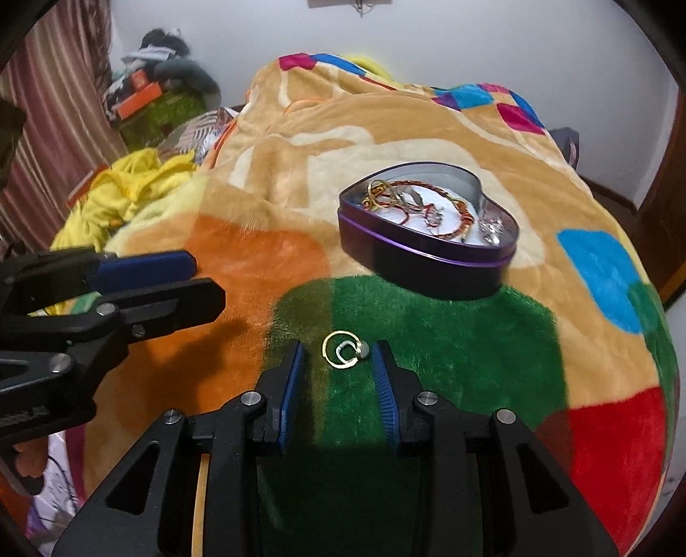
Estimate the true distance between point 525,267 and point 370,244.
100 mm
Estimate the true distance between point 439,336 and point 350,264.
66 mm
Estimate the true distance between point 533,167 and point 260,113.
509 mm
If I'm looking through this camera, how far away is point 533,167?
199 mm
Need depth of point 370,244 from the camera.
137 mm
